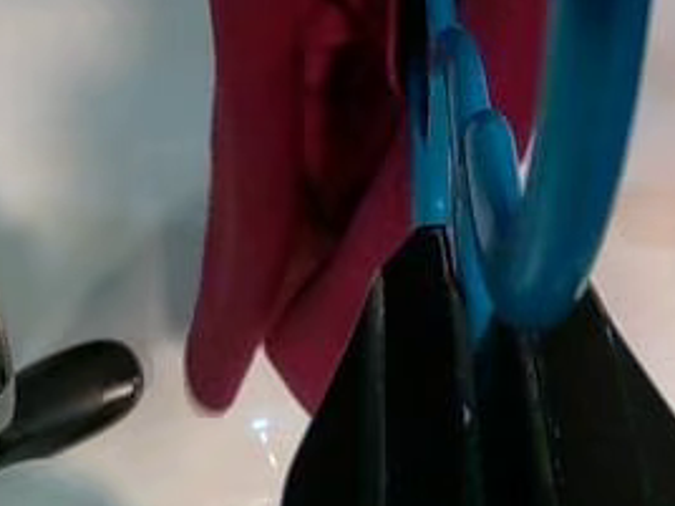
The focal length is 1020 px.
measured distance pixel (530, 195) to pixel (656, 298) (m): 0.793
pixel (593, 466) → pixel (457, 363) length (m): 0.013
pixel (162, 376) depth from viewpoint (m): 0.831
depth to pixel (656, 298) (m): 0.819
